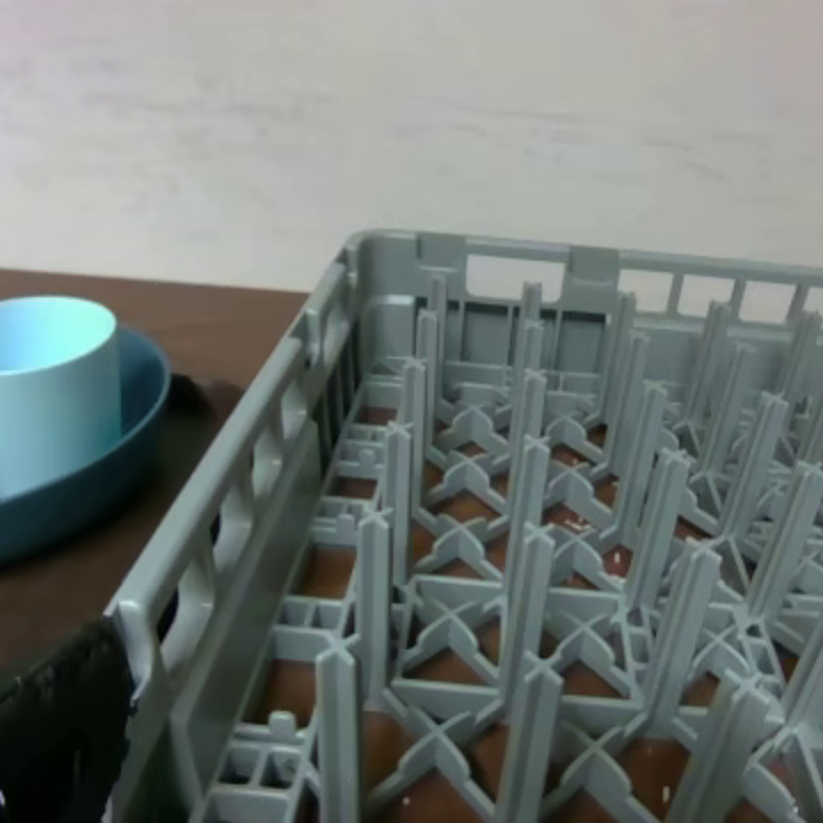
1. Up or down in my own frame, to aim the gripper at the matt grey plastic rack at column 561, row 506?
down
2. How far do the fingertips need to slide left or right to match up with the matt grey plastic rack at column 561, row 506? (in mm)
40 to the right
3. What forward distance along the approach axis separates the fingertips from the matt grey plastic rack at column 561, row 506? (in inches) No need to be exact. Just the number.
10
